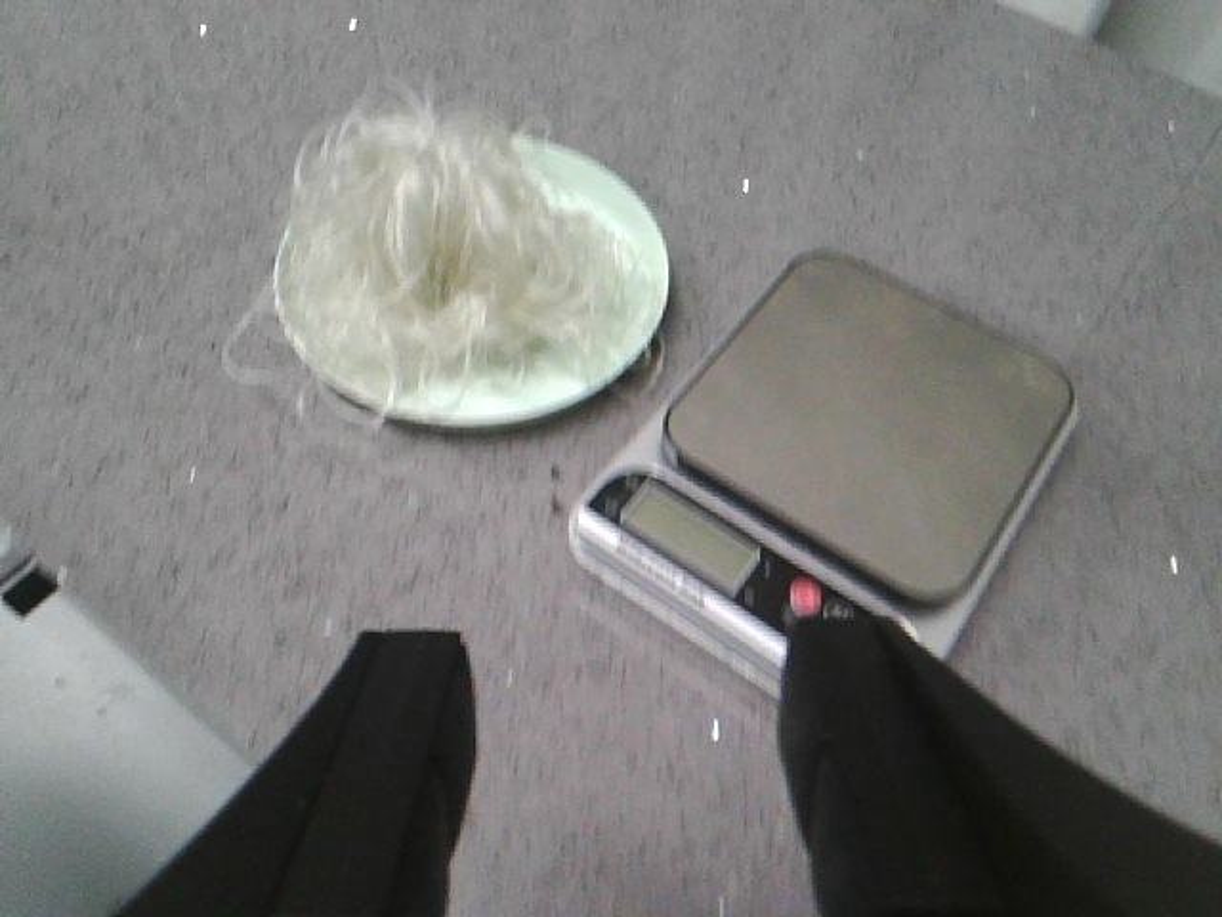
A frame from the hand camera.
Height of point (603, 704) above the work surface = 0mm
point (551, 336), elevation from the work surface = 27mm
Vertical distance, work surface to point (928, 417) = 36mm
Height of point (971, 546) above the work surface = 35mm
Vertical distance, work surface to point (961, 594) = 30mm
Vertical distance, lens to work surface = 353mm
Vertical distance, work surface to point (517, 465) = 0mm
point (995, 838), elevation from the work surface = 273mm
